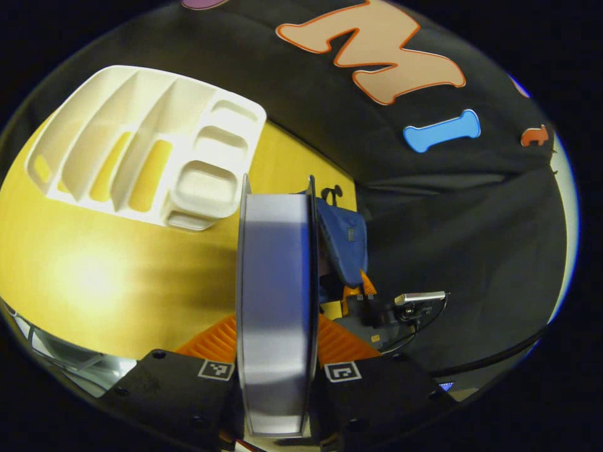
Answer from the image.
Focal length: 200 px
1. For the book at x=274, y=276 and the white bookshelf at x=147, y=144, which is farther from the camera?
the white bookshelf
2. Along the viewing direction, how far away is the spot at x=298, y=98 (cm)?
42.5cm
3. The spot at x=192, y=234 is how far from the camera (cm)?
36.0cm
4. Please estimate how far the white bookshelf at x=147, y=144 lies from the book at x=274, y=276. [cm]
41.7cm
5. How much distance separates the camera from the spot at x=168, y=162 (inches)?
13.4in
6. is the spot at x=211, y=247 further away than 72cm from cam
nope
